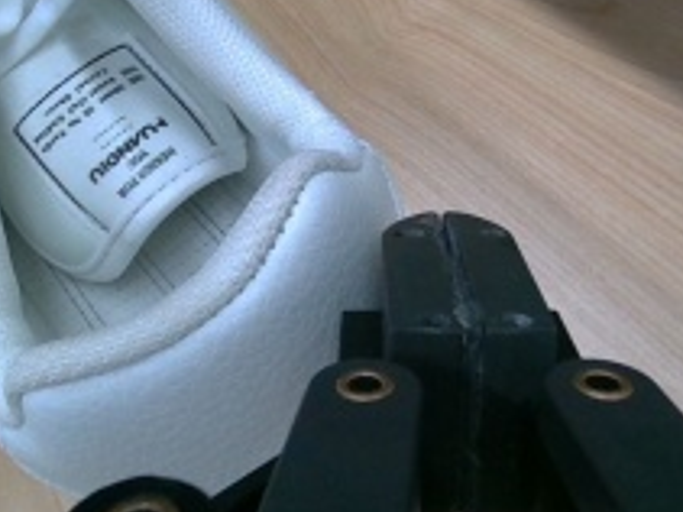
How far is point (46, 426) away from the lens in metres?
0.098

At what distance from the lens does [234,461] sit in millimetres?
112

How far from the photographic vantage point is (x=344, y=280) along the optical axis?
111 mm

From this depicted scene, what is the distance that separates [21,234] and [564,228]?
13.6 centimetres

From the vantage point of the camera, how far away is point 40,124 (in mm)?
168

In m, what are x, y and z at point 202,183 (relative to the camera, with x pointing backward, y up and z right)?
(-0.164, 0.017, -0.032)

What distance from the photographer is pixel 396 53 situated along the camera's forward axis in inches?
9.13

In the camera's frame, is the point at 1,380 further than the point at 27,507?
No

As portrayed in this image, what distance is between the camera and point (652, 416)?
6.7cm

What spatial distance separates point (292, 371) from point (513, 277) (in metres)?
0.038

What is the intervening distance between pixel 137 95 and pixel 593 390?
0.133m

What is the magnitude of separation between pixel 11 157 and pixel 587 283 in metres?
0.143

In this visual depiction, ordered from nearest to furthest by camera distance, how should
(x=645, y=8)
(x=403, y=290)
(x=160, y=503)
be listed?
(x=160, y=503), (x=403, y=290), (x=645, y=8)

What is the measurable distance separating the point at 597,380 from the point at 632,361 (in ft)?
0.322

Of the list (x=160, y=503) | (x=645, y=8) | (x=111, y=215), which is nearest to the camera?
(x=160, y=503)

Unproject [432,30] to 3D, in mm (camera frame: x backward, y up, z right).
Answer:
(-233, 76, 31)

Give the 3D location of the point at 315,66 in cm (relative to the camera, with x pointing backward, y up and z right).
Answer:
(-23.9, 6.5, -0.8)

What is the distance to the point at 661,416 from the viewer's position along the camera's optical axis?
0.218 feet

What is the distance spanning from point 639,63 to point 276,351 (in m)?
0.157

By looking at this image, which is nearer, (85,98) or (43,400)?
(43,400)

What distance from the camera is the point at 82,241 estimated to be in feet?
0.540

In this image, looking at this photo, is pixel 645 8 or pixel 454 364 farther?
pixel 645 8

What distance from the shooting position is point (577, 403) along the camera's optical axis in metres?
0.069
